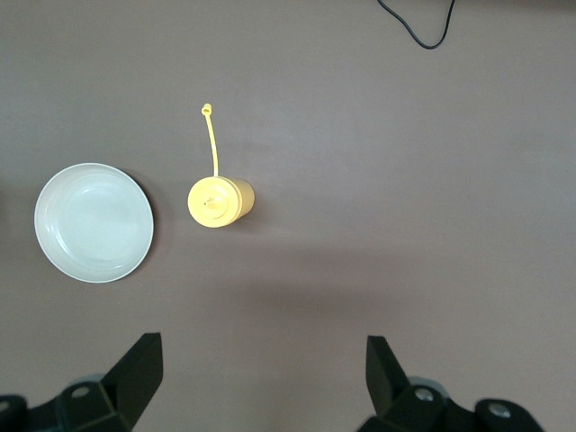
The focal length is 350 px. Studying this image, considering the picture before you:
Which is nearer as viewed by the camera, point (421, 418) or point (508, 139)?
point (421, 418)

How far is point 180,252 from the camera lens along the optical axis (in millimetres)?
592

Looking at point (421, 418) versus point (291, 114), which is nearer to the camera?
point (421, 418)

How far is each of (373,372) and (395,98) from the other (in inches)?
20.25

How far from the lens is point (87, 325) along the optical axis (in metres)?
0.61

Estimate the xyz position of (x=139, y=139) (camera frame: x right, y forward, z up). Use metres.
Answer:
(-0.250, 0.577, 0.131)

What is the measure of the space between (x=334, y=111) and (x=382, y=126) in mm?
83

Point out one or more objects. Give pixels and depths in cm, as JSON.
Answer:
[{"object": "cream plate", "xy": [94, 221], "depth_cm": 58.6}, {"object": "yellow squeeze bottle", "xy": [220, 202], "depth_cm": 41.3}]

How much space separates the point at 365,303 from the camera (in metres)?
0.59

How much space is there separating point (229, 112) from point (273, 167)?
0.381 ft

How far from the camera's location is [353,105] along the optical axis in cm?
56.4

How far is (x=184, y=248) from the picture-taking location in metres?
0.59

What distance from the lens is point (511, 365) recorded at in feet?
1.95

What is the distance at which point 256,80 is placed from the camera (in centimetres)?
56.4

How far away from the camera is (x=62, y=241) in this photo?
1.921ft

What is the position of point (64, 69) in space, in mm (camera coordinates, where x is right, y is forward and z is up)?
(-374, 571, 245)

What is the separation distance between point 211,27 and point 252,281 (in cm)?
42.2
